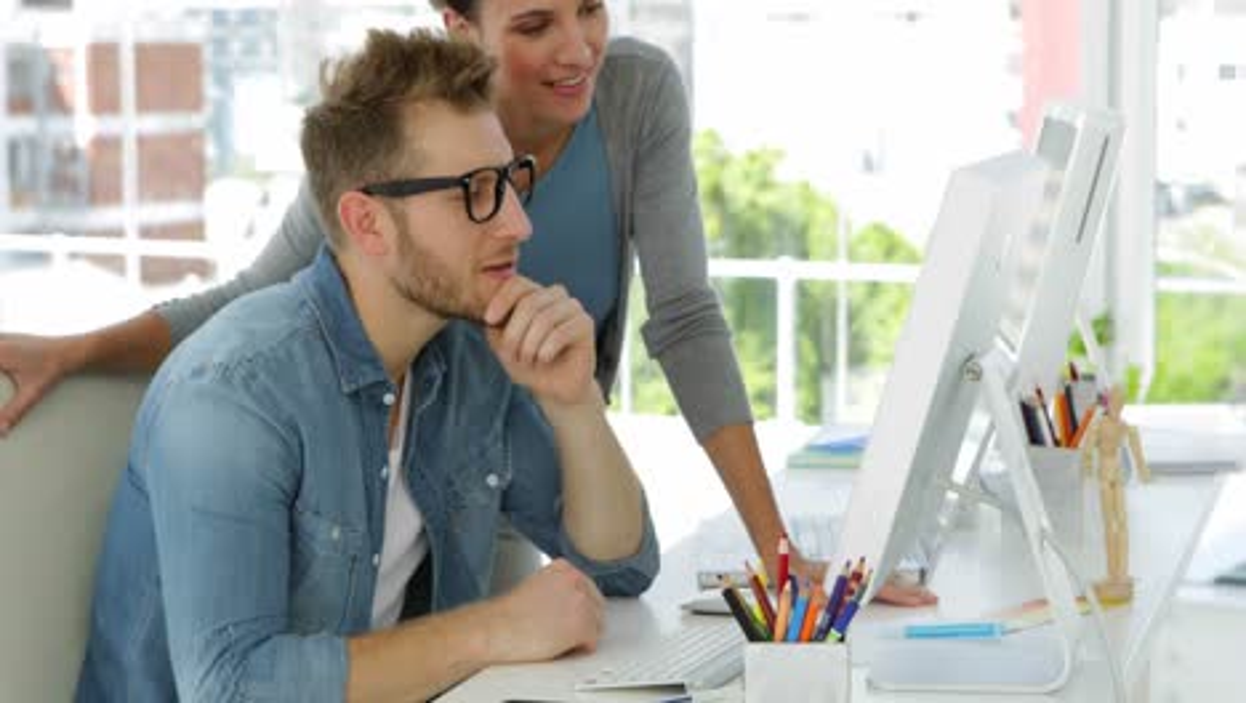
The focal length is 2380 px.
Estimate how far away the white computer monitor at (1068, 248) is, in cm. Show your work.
Edges: (1077, 105), (1026, 392)
Physical size ≈ 29.5 cm
Apparent size = sqrt((1077 - 1026)^2 + (392 - 105)^2) = 291 px
Distance = focal length * physical size / apparent size = 2380 * 29.5 / 291 = 241.3 cm
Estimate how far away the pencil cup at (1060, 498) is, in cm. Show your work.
Edges: (1053, 447), (1074, 549)
Physical size ≈ 10.5 cm
Apparent size = sqrt((1074 - 1053)^2 + (549 - 447)^2) = 104 px
Distance = focal length * physical size / apparent size = 2380 * 10.5 / 104 = 240.3 cm
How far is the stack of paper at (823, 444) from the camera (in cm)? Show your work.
Edges: (788, 456), (862, 456)
Physical size ≈ 9.3 cm
Apparent size = 862 - 788 = 74 px
Distance = focal length * physical size / apparent size = 2380 * 9.3 / 74 = 299.1 cm
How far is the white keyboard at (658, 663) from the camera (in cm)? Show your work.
Edges: (576, 683), (743, 663)
Physical size ≈ 13.8 cm
Apparent size = sqrt((743 - 576)^2 + (683 - 663)^2) = 168 px
Distance = focal length * physical size / apparent size = 2380 * 13.8 / 168 = 195.5 cm
